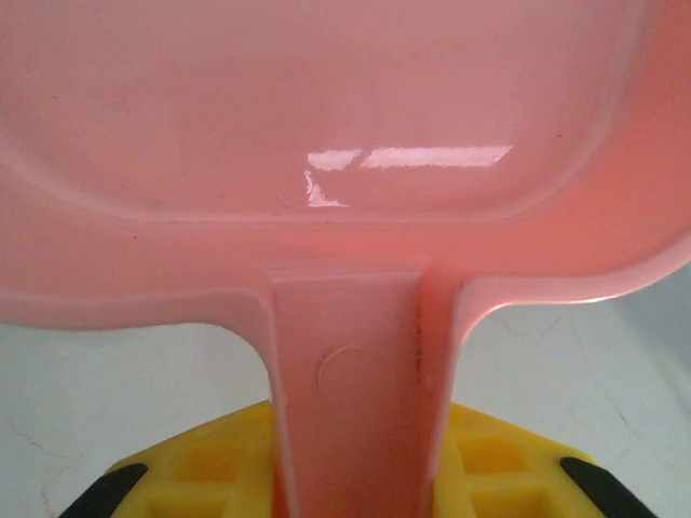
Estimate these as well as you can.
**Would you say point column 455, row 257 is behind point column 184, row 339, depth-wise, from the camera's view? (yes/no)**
No

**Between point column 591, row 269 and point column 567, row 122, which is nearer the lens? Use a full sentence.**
The nearer to the camera, of point column 567, row 122 and point column 591, row 269, is point column 591, row 269.

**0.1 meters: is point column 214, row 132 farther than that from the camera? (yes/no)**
No

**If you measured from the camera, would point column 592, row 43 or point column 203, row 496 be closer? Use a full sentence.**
In this photo, of point column 592, row 43 and point column 203, row 496, the one closer to the camera is point column 203, row 496.

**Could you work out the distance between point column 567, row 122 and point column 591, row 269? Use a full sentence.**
The vector from point column 567, row 122 to point column 591, row 269 has a length of 0.038 meters.

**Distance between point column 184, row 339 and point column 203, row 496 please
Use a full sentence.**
A string stretched from point column 184, row 339 to point column 203, row 496 would measure 0.305 meters.

